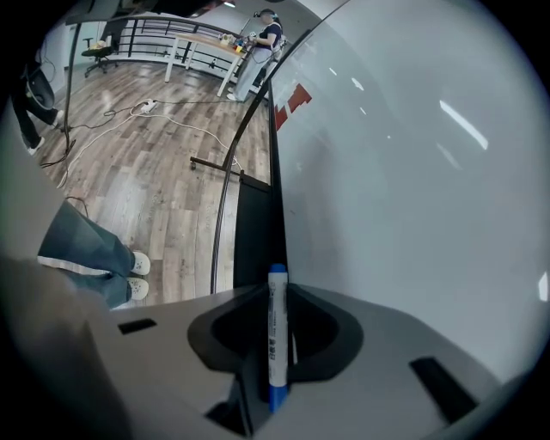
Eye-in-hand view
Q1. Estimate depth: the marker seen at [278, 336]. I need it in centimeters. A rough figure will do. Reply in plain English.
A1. That's 9 centimetres.

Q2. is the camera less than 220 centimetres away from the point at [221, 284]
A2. Yes

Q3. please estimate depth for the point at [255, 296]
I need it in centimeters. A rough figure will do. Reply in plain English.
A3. It's 9 centimetres away.

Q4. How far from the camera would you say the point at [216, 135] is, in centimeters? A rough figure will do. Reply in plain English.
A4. 142 centimetres.

